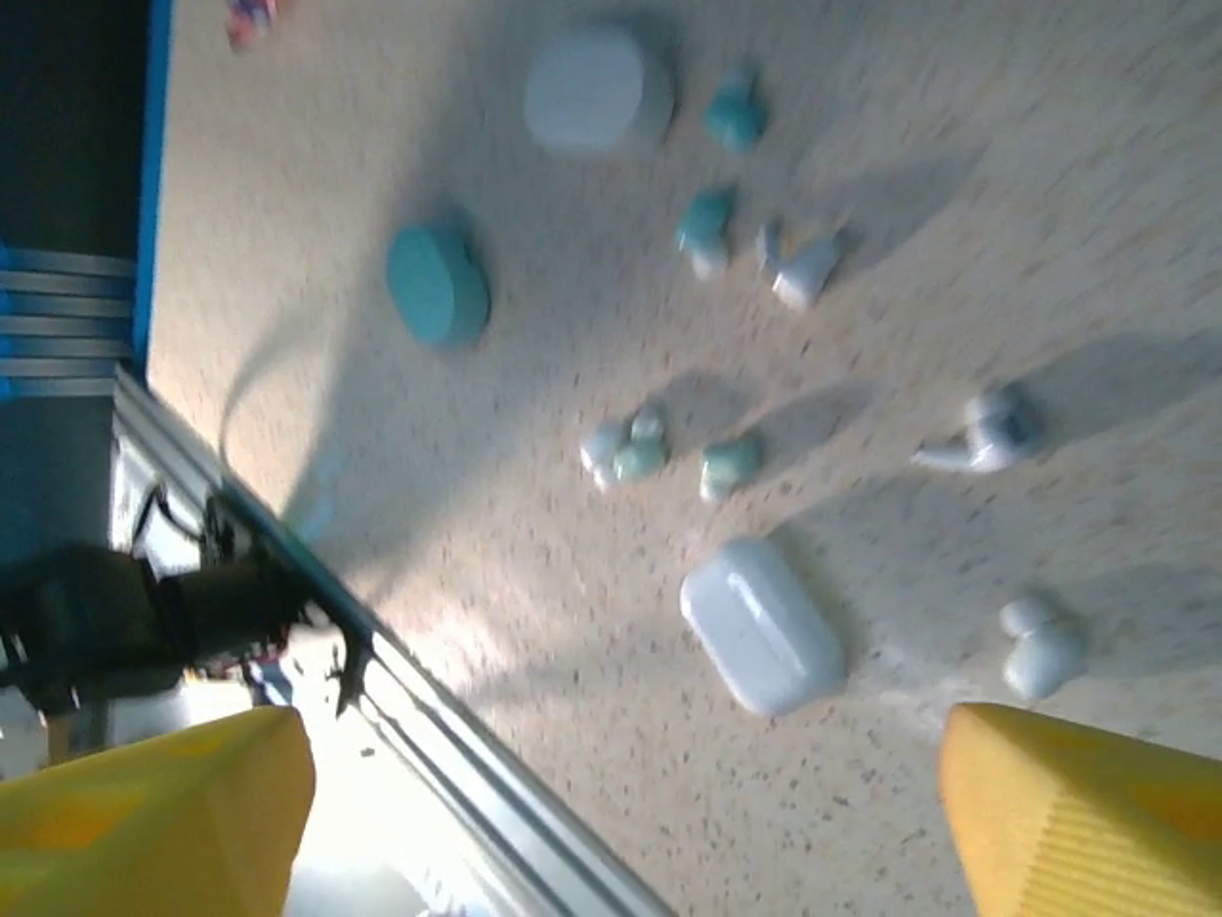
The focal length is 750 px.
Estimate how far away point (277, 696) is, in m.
0.529
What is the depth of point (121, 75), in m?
0.580
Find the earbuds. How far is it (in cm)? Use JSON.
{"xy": [974, 434], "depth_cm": 21.1}
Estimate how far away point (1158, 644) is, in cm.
19.5
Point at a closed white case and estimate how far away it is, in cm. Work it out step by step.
Position in the image: (764, 625)
Edge pixels: (712, 554), (808, 702)
Size in the image = sqrt((808 - 712)**2 + (702 - 554)**2) = 176 px
Actual size ~ 5.7 cm
Distance from the camera = focal length * actual size / size in the image = 750 * 5.7 / 176 = 24.3 cm
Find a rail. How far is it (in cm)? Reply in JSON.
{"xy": [440, 765], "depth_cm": 40.9}
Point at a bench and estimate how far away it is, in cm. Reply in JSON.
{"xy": [1070, 230], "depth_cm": 19.9}
